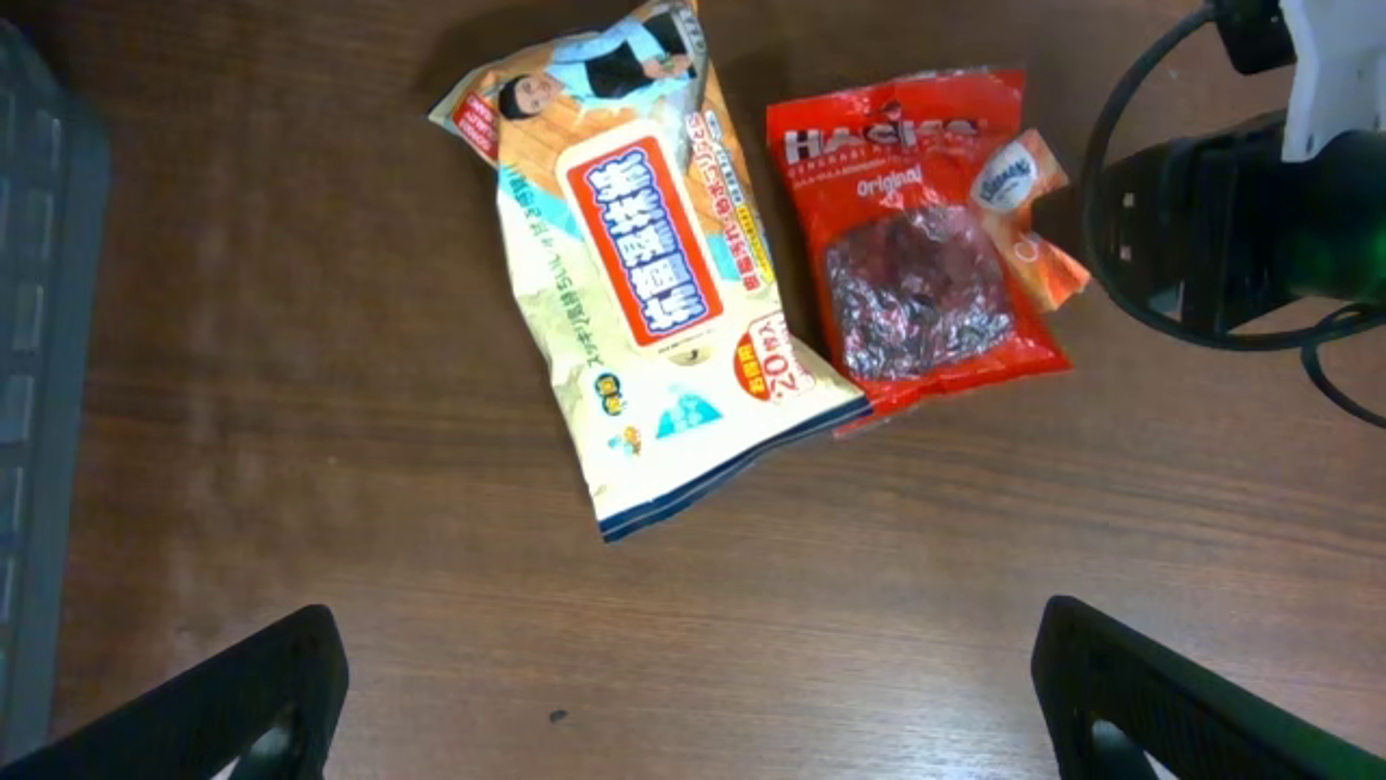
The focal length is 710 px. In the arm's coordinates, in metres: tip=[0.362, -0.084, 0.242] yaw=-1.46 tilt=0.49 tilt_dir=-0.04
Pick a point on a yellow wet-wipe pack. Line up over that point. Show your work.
Yellow wet-wipe pack: at (689, 386)
Where the gripper would land: (650, 479)
Error right in the image ≈ 0.017 m
Error up in the image ≈ 0.042 m
Image right, in the arm's axes = (cos(yaw), sin(yaw)) = (cos(-1.46), sin(-1.46)) = (0.111, -0.994)
Image up, in the arm's axes = (-sin(yaw), cos(yaw)) = (0.994, 0.111)
Move = error right · image right + error up · image up = 0.017 · (0.111, -0.994) + 0.042 · (0.994, 0.111) = (0.044, -0.012) m
Goal = tip + move = (0.362, -0.084) + (0.044, -0.012) = (0.406, -0.096) m
Distance to move = √(0.044² + (-0.012)²) = 0.046 m
Already lined up (within 0.02 m)? 0.046 ≥ 0.02, so no
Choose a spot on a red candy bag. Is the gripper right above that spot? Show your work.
Red candy bag: at (882, 148)
Where the gripper would land: (650, 479)
Error right in the image ≈ 0.103 m
Error up in the image ≈ 0.152 m
Image right, in the arm's axes = (cos(yaw), sin(yaw)) = (cos(-1.46), sin(-1.46)) = (0.111, -0.994)
Image up, in the arm's axes = (-sin(yaw), cos(yaw)) = (0.994, 0.111)
Move = error right · image right + error up · image up = 0.103 · (0.111, -0.994) + 0.152 · (0.994, 0.111) = (0.163, -0.086) m
Goal = tip + move = (0.362, -0.084) + (0.163, -0.086) = (0.525, -0.170) m
Distance to move = √(0.163² + (-0.086)²) = 0.184 m
Lined up (within 0.02 m)? 0.184 ≥ 0.02, so no
